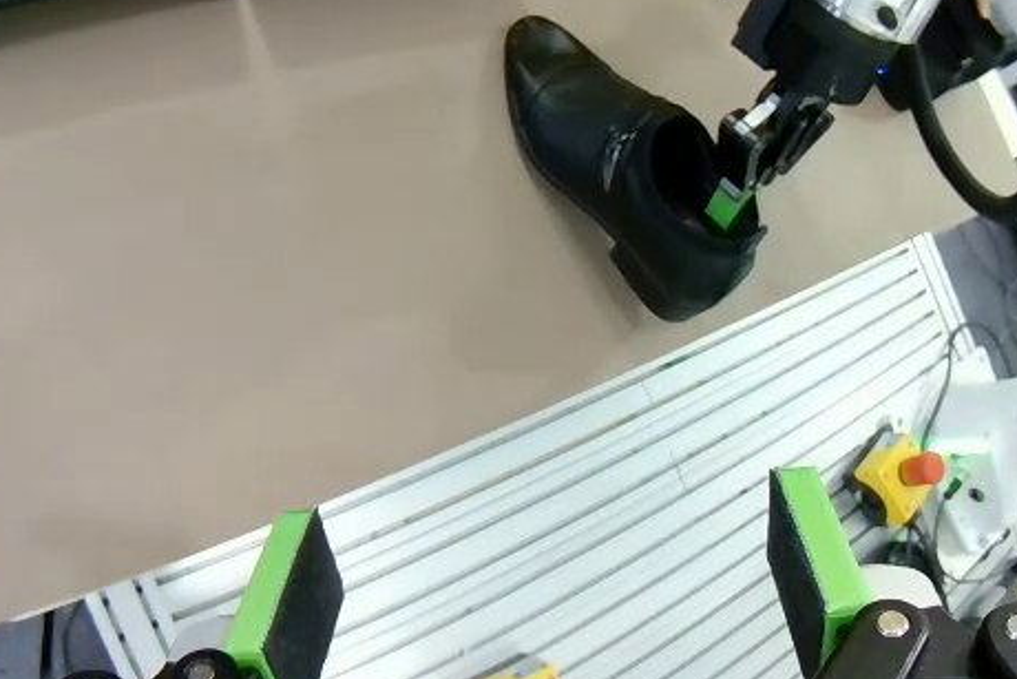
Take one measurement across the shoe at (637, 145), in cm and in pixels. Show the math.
True size ≈ 10.3 cm
Edge pixels: (571, 199), (683, 109)
Apparent size = √((683 − 571)² + (199 − 109)²) = 144 px
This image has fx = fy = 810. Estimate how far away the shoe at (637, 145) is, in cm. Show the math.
Depth = focal length × true size / apparent size = 810 × 10.3 / 144 = 57.9 cm
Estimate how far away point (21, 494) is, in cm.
39.7
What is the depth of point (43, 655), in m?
0.938
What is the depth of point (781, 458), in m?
0.816
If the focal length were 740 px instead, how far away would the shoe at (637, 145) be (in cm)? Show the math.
Depth = focal length × true size / apparent size = 740 × 10.3 / 144 = 52.9 cm
